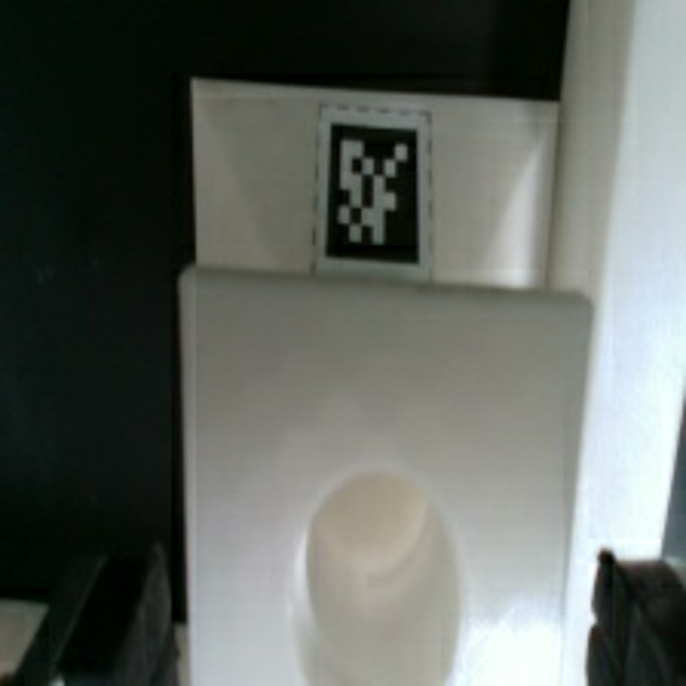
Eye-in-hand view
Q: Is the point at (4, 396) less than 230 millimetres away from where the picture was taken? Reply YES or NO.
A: YES.
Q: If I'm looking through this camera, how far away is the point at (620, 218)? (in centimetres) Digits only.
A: 9.6
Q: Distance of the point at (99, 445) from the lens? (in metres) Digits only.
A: 0.135
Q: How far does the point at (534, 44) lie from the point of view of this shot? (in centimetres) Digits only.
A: 12.1
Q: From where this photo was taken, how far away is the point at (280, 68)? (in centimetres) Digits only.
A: 12.0
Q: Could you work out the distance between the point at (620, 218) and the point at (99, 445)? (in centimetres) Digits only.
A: 13.2
